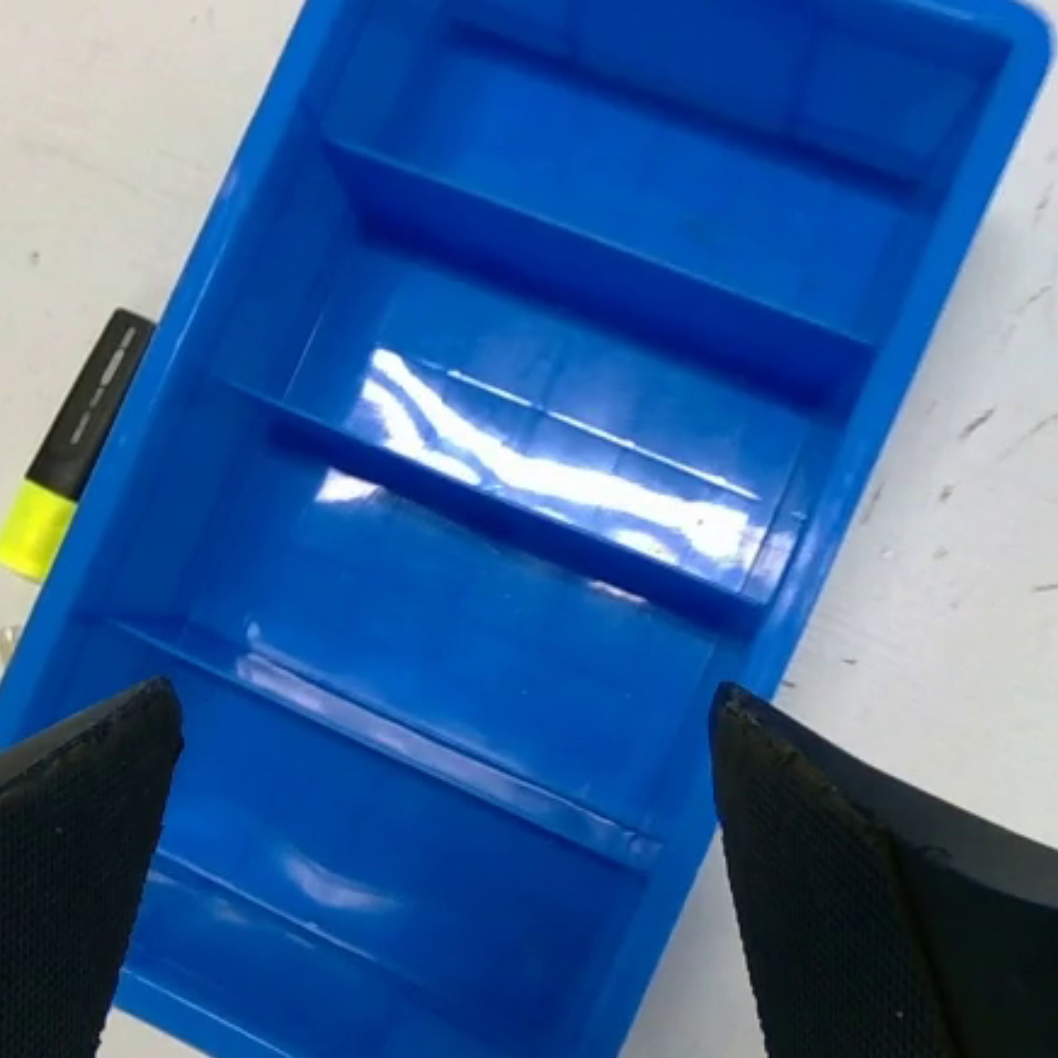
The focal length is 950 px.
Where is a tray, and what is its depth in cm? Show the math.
Pixel: (860, 462)
Endpoints: (157, 336), (806, 621)
Span in the image = √((806 - 157)² + (621 - 336)²) = 709 px
Real span ≈ 19.6 cm
Distance = focal length · real span / span in the image = 950 · 19.6 / 709 = 26.3 cm
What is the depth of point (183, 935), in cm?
29.3
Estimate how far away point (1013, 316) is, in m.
0.323
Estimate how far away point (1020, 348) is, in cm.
32.2
